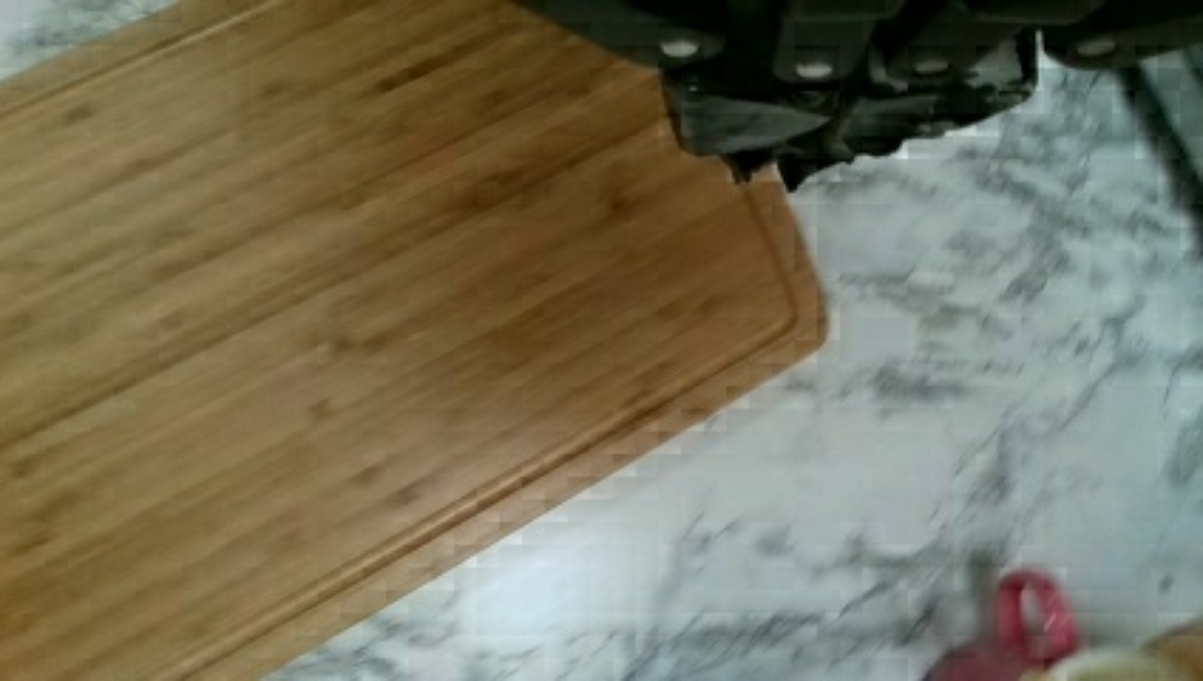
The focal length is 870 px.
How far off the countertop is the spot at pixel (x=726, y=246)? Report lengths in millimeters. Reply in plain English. Measured up from the countertop, the spot at pixel (x=726, y=246) is at 15mm.
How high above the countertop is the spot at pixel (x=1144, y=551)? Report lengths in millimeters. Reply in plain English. Measured up from the countertop, the spot at pixel (x=1144, y=551) is at 0mm.
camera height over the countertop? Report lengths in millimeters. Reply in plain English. The camera is 410mm above the countertop.
